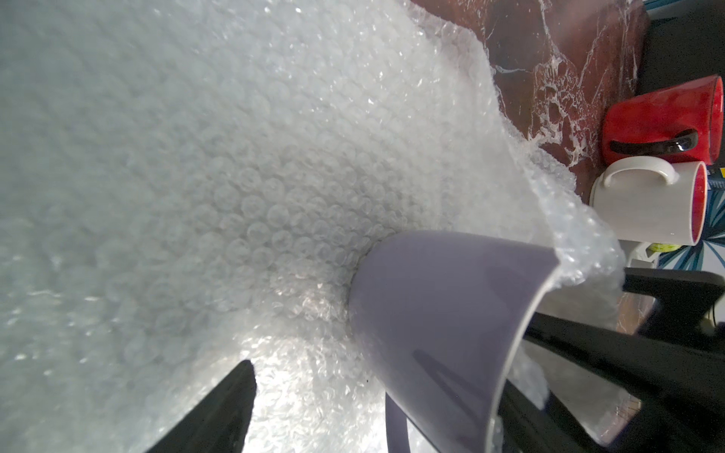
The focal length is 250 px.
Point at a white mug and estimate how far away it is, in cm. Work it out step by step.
Pixel: (648, 197)
Opposite edges: (643, 241), (652, 156)
Apparent span = sqrt((652 - 643)^2 + (241 - 156)^2) = 85 px
True span: about 9.4 cm
Depth = focal length * true span / apparent span = 250 * 9.4 / 85 = 27.6 cm
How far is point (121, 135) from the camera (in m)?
0.084
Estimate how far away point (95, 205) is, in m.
0.081
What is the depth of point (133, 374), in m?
0.090
